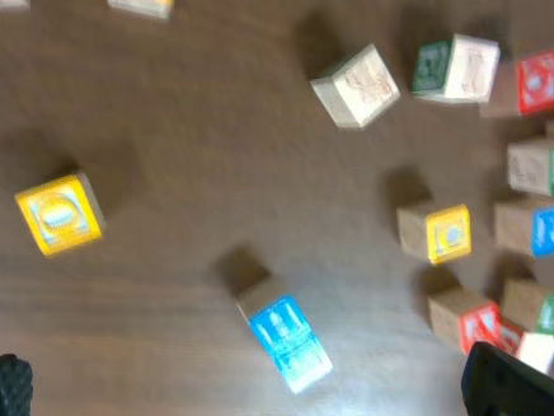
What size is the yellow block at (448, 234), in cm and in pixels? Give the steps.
True size ≈ 3.3 cm
Endpoints: (447, 208), (450, 258)
Size in the image = √((450 - 447)² + (258 - 208)²) = 50 px
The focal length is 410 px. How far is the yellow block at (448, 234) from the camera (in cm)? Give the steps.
Distance from the camera = focal length · true size / size in the image = 410 · 3.3 / 50 = 27.1 cm
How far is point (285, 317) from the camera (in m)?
0.242
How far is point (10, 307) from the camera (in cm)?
23.5
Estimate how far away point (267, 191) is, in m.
0.255
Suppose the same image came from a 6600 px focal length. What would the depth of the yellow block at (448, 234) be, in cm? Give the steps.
Distance from the camera = focal length · true size / size in the image = 6600 · 3.3 / 50 = 435.6 cm
